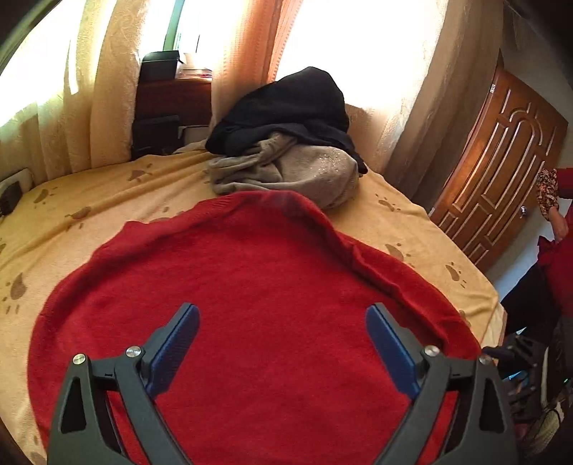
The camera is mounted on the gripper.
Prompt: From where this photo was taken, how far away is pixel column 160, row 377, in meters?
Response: 0.062 m or so.

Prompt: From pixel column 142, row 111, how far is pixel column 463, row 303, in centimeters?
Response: It's about 69.6 cm.

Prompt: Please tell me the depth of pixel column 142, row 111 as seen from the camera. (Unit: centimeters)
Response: It's about 30.4 cm away.

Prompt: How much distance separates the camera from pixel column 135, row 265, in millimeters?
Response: 199 mm.

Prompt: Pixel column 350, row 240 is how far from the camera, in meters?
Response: 0.287 m or so.

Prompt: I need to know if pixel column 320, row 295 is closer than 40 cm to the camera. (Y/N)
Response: Y.

